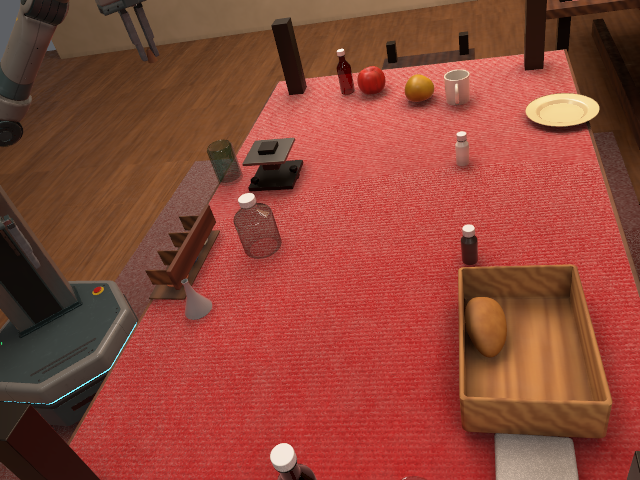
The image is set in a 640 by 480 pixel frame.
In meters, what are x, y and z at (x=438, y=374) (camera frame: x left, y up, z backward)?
(-0.222, -0.252, -1.031)

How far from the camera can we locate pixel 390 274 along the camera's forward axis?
1.261m

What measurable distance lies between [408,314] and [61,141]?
152.84 inches

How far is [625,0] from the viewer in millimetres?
2220

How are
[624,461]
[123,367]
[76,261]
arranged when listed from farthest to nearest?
[76,261]
[123,367]
[624,461]

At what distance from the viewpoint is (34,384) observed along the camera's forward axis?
6.321ft

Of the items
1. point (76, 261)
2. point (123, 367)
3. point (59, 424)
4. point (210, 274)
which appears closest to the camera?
point (123, 367)

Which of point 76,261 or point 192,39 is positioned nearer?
point 76,261

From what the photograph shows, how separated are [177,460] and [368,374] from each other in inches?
15.21

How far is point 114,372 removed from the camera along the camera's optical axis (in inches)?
47.38

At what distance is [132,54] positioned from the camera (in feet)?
18.290

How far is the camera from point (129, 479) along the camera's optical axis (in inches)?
39.16

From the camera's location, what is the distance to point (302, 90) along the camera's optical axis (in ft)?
6.920

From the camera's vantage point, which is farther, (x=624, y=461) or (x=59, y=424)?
(x=59, y=424)

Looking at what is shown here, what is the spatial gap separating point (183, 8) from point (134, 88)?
108.9cm

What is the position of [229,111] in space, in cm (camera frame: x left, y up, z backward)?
(66.3, 94.1, -402.5)

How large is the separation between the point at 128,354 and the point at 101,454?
0.243 m

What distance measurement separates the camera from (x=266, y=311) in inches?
49.28

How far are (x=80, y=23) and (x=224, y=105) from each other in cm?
260.8

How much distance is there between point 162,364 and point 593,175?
3.719 ft

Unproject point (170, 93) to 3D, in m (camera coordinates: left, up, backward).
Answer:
(1.235, 1.210, -4.539)

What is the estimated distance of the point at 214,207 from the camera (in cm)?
163.0

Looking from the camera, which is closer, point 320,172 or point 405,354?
point 405,354
